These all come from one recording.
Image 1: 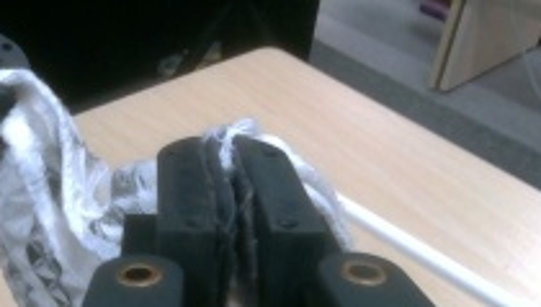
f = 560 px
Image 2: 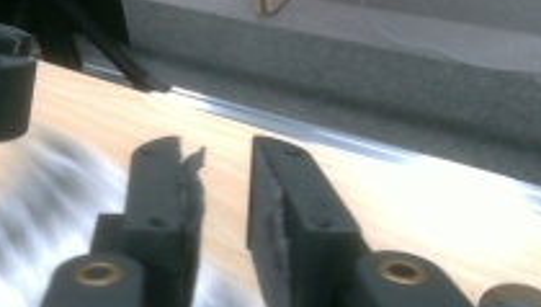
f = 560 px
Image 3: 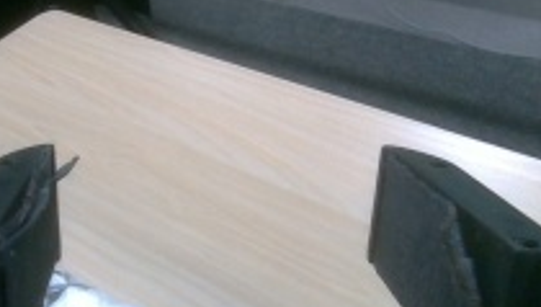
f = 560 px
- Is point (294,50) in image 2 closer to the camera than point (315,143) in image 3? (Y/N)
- N
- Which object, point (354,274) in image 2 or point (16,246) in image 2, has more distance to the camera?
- point (16,246) in image 2
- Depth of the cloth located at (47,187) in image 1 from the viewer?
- roughly 12.9 cm
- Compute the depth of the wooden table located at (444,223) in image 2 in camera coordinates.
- roughly 41.1 cm
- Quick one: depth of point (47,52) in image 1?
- roughly 129.4 cm
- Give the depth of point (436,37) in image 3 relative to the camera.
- roughly 161.3 cm
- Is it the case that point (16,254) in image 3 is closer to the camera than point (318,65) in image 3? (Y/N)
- Y
